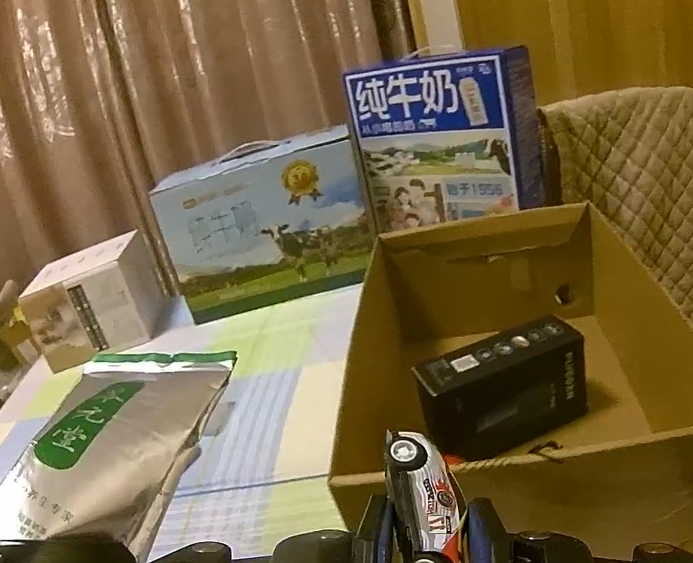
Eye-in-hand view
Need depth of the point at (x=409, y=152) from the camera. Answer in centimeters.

about 71 centimeters

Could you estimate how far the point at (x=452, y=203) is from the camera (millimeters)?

about 708 millimeters

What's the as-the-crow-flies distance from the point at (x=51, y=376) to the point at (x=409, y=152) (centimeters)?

about 61 centimeters

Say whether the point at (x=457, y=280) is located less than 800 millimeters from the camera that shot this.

yep

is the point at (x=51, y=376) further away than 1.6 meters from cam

nope

